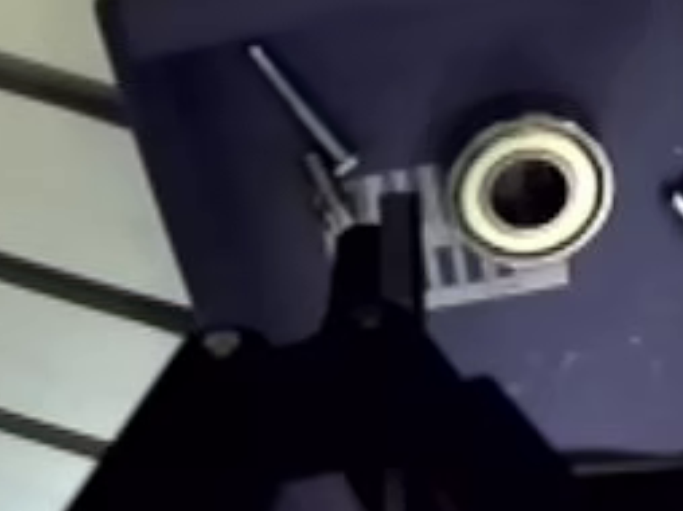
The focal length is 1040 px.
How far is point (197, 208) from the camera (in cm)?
19.8
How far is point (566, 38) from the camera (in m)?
0.203
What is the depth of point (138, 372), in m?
0.245
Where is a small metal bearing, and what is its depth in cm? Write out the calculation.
Position in the image: (533, 170)
Edges: (474, 246), (584, 135)
Size in the image = sqrt((584 - 474)^2 + (246 - 135)^2) = 156 px
Real size: about 3.2 cm
Distance = focal length * real size / size in the image = 1040 * 3.2 / 156 = 21.3 cm
